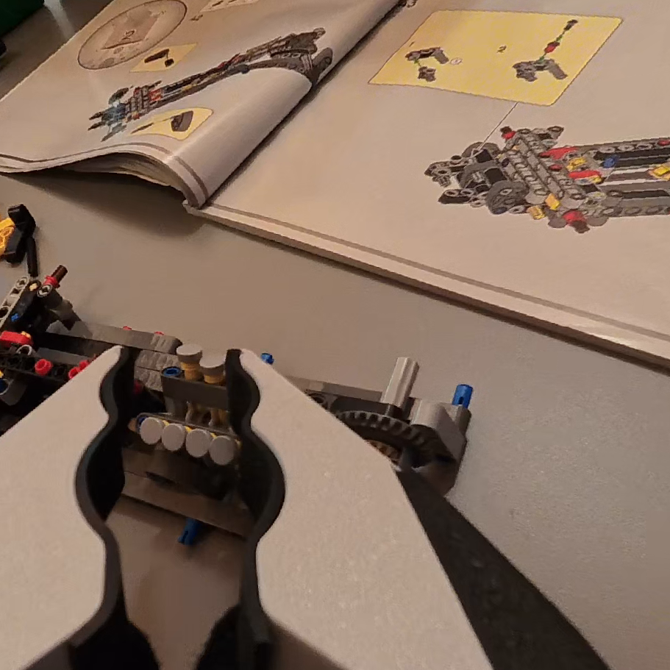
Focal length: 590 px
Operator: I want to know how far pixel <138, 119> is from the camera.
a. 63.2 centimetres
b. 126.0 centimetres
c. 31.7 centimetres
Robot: c
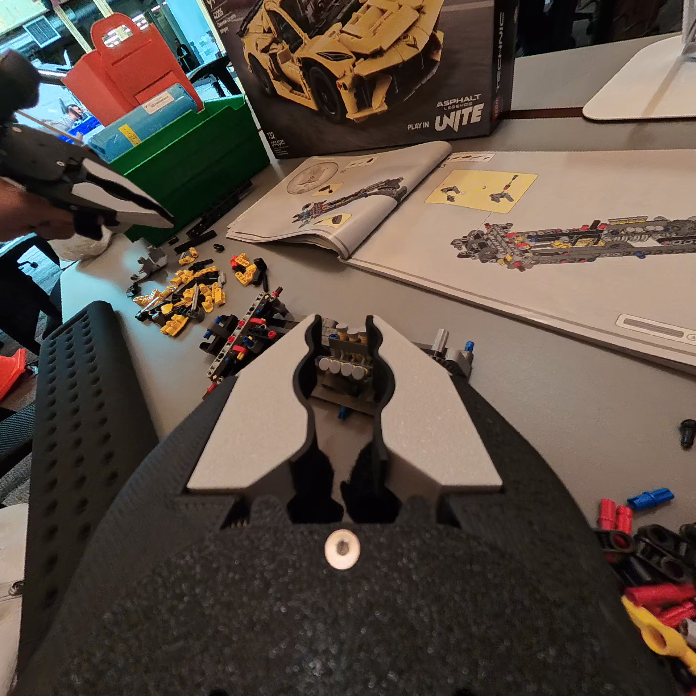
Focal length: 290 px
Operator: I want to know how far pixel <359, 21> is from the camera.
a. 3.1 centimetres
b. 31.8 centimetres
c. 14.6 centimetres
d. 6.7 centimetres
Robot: b
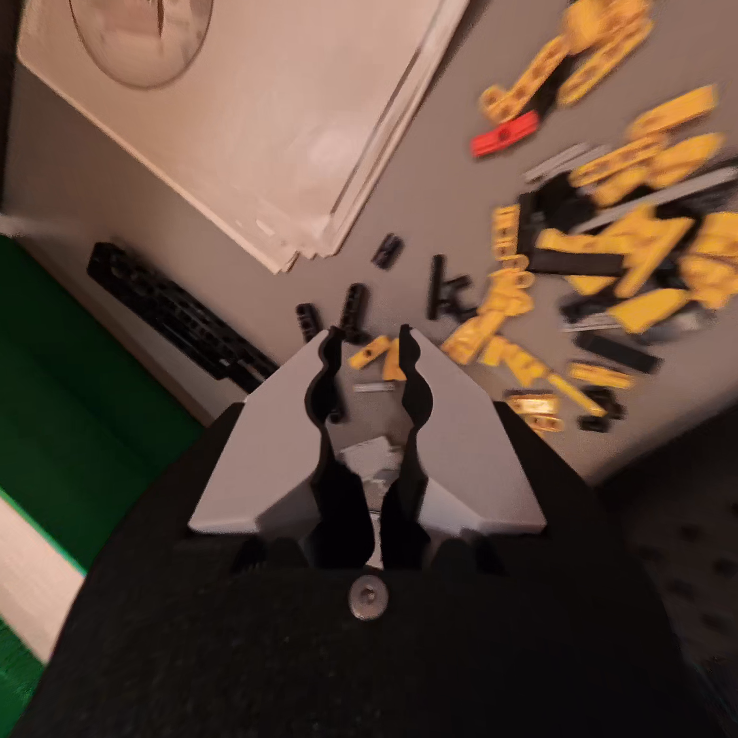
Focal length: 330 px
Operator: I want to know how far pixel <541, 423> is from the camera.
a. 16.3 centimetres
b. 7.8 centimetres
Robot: a
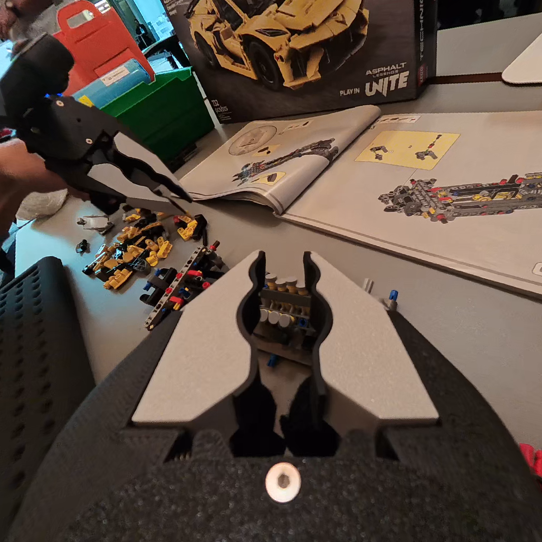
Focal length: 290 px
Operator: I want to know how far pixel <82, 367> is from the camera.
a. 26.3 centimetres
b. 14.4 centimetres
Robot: a
